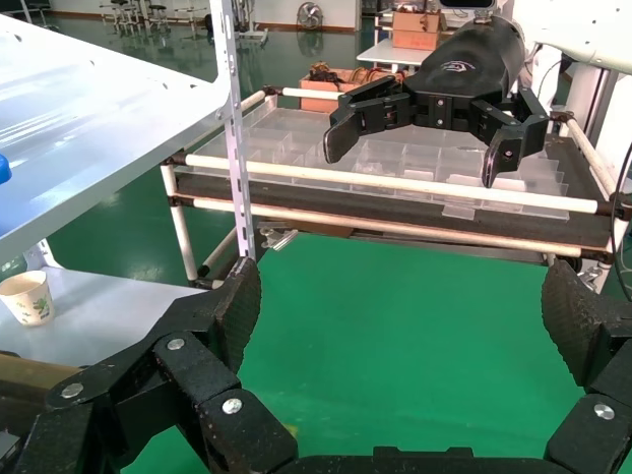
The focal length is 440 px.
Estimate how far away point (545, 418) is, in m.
0.55
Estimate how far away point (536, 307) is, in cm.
73.1
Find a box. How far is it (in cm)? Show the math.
Position in the image: (419, 27)
Edge pixels: (393, 30), (440, 32)
Size in the image = sqrt((440 - 393)^2 + (32 - 30)^2) = 47 px
Real size ≈ 44.6 cm
Depth = focal length * real size / size in the image = 440 * 44.6 / 47 = 417.5 cm
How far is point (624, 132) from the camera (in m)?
1.70
